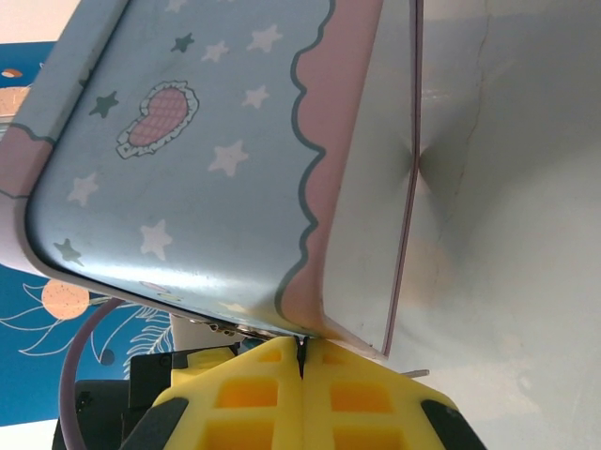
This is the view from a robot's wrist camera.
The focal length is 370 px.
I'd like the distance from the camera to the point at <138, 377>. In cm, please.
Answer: 17.7 cm
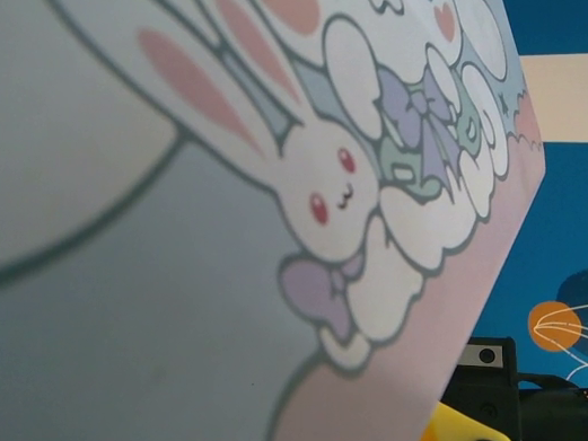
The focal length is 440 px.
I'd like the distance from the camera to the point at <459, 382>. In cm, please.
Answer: 17.1 cm
